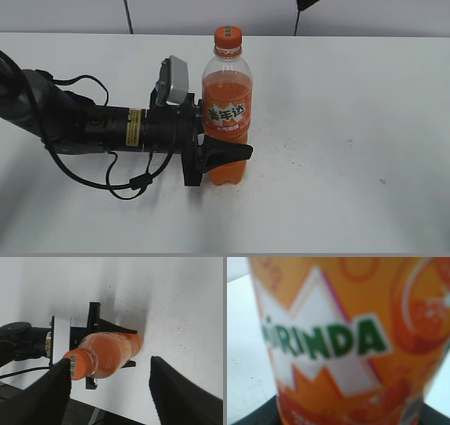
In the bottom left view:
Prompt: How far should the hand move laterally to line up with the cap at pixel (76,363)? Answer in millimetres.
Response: 32mm to the left

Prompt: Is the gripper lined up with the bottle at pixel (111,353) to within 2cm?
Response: No

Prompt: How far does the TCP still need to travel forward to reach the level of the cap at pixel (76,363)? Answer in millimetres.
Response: Approximately 40mm

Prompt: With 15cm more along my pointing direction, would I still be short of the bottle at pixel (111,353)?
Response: No

